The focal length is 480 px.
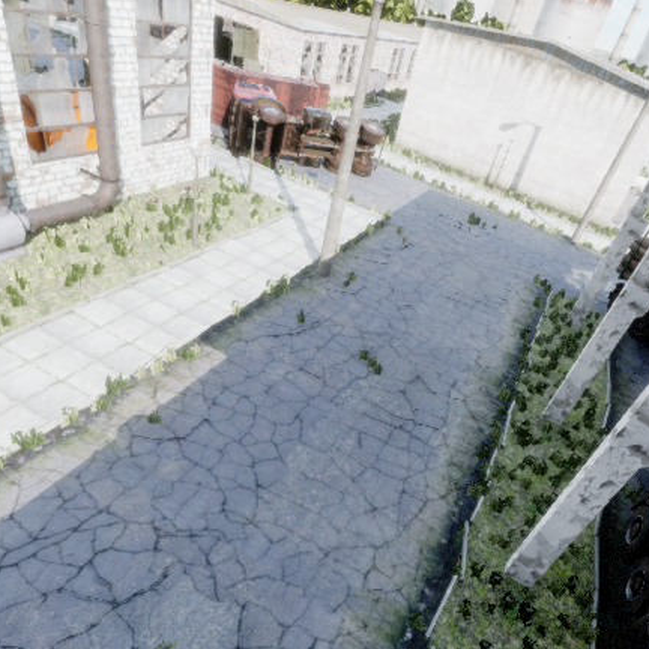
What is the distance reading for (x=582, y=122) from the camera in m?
30.2

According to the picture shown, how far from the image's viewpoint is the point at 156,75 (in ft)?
76.7

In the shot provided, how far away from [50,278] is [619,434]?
15.5 metres

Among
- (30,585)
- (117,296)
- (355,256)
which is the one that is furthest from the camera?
(355,256)

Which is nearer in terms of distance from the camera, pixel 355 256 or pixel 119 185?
pixel 119 185

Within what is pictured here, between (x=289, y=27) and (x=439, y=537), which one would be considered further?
(x=289, y=27)

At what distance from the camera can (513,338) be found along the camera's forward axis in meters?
17.7

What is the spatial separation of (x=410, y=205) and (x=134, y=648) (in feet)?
80.5

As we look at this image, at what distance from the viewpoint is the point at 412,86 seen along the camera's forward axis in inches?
1367

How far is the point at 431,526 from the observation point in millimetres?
10231

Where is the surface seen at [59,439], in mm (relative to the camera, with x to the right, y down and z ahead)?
(-5539, 2493, 10686)

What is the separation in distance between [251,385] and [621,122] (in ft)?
96.7

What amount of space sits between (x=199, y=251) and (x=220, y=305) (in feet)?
10.7

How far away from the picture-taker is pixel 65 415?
10.9 m

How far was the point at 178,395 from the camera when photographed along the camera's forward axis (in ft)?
40.2

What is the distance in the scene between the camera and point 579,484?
25.4ft

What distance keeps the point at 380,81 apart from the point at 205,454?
5081 centimetres

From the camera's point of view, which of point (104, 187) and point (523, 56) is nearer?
point (104, 187)

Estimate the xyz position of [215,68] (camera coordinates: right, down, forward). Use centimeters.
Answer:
(-599, -1446, 3011)

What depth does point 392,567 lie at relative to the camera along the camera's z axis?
926 centimetres

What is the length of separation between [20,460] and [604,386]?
17216mm

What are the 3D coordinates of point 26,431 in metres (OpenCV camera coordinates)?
(-6.19, 2.32, 10.72)

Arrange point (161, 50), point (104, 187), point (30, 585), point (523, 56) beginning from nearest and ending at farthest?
point (30, 585) → point (104, 187) → point (161, 50) → point (523, 56)
